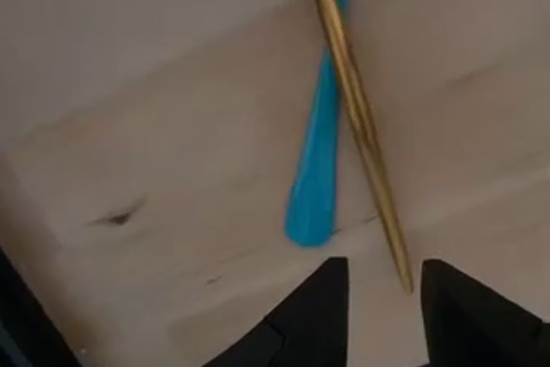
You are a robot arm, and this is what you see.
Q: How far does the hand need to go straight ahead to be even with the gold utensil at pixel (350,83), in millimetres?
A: 86
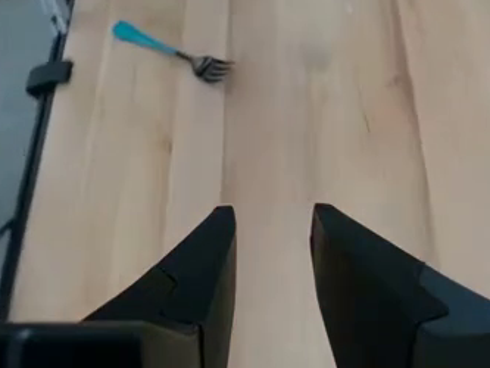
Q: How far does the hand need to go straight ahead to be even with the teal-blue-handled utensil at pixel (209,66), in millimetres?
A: 293
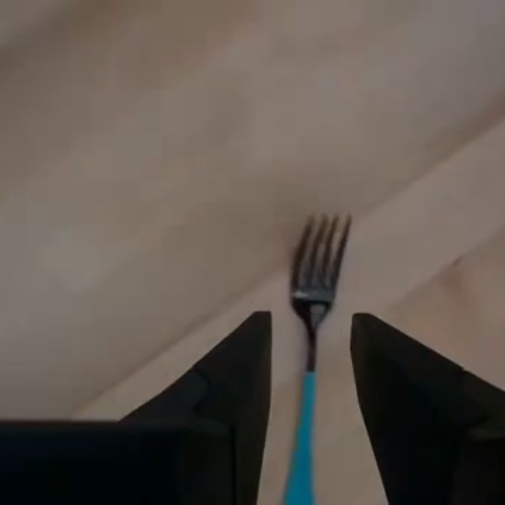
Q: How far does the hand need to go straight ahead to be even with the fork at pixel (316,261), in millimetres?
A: 113
